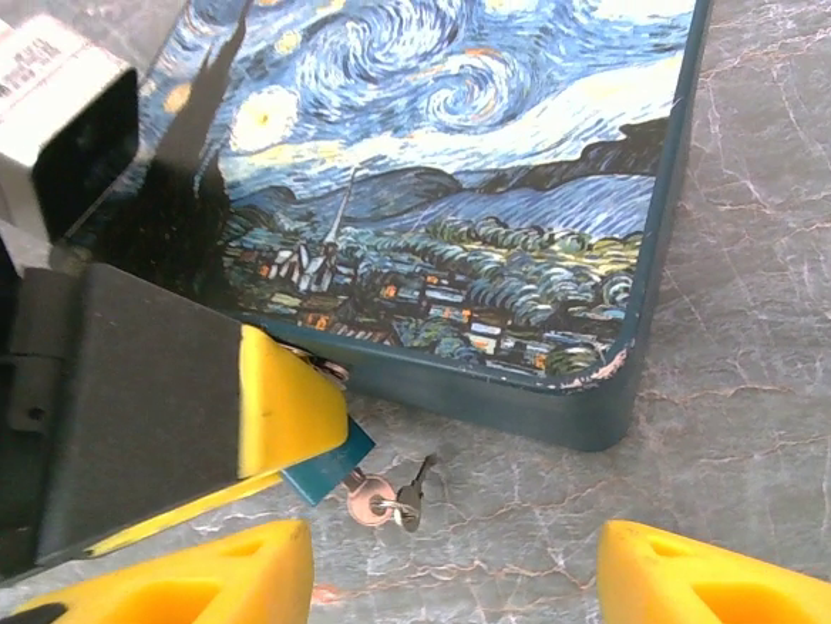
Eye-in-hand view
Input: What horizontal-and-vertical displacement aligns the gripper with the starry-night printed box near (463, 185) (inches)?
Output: right 0.1 in; up 1.9 in
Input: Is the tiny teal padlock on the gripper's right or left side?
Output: left
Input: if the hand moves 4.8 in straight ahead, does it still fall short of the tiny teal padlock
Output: no
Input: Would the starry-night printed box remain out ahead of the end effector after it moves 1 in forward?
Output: yes
